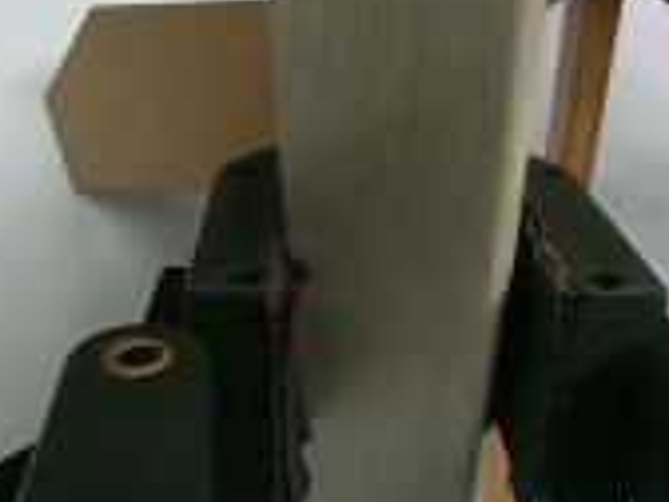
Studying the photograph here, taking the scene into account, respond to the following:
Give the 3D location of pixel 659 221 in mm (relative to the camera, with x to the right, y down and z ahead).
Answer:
(143, -14, 387)

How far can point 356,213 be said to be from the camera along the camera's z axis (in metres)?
0.083

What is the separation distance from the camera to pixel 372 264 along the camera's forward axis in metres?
0.085

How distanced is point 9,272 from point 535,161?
0.189m

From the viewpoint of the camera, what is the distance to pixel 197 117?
0.821 ft

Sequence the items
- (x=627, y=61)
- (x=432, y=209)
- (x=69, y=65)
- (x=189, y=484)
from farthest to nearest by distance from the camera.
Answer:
1. (x=627, y=61)
2. (x=69, y=65)
3. (x=432, y=209)
4. (x=189, y=484)

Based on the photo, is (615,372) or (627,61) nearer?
(615,372)

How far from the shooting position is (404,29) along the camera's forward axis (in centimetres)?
7.2

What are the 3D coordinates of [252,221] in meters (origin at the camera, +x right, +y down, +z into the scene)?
(-0.009, -0.003, 0.090)

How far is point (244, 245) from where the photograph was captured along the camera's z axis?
8.5cm

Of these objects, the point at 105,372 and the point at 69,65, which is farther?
the point at 69,65

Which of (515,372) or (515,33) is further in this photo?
(515,372)

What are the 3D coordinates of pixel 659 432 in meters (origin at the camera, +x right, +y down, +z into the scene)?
(0.027, 0.015, 0.074)

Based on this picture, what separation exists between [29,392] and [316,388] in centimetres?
15.8

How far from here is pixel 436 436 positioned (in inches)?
3.71

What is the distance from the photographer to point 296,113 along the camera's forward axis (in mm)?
80

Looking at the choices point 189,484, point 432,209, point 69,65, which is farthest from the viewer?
point 69,65

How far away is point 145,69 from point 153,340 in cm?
19.2

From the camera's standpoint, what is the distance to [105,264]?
267mm

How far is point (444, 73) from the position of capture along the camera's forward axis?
0.242 ft

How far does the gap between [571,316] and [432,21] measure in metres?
0.029

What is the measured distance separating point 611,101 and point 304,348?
39.5cm

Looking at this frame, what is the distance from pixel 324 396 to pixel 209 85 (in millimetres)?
166
